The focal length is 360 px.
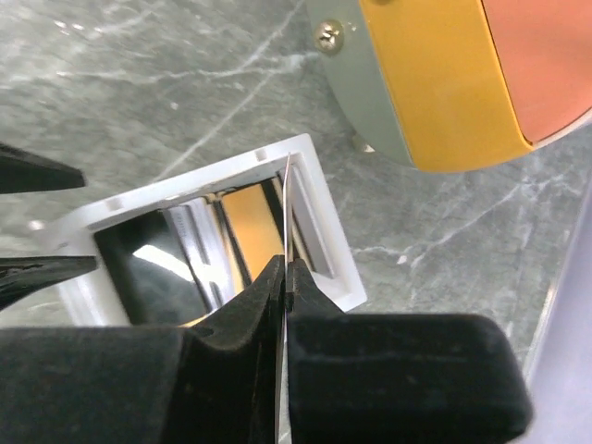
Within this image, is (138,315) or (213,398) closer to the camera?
(213,398)

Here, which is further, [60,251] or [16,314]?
[16,314]

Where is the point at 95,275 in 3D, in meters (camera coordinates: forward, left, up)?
(0.239, 0.137, -0.037)

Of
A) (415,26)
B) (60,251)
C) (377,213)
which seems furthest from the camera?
(377,213)

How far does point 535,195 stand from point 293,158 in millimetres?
313

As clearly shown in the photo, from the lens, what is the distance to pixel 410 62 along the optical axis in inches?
8.26

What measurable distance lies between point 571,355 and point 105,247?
1.621ft

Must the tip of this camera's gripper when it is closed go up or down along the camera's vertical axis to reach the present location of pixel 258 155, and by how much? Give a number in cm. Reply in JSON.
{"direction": "up", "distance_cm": 5.6}

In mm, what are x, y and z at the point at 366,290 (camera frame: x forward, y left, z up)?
(336, -59, -66)

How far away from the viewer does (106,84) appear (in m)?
0.268

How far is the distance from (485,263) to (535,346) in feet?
0.394

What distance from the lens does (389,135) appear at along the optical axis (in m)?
0.250

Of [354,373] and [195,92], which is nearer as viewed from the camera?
[354,373]

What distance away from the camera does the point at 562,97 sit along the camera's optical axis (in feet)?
0.487

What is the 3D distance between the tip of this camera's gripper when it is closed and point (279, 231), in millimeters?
140

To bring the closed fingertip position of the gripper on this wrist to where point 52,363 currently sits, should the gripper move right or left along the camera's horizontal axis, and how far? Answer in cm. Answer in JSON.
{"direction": "left", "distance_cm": 1.9}

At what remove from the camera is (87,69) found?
26.4cm

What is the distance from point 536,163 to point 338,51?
0.279 metres

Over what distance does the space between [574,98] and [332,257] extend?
0.156 metres

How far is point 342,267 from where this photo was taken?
24.5 cm

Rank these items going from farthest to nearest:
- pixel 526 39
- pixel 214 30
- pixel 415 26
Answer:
pixel 214 30 > pixel 415 26 > pixel 526 39

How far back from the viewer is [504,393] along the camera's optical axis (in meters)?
0.030

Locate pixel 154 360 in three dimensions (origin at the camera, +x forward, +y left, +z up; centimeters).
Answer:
(3.2, 1.3, -1.3)

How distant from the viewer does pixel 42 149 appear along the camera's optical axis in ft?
0.837

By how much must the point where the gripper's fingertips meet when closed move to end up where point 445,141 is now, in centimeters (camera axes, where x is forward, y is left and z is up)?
(6.0, -8.5, 6.2)

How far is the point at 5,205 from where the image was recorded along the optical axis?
0.814 ft

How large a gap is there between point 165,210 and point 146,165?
0.135ft
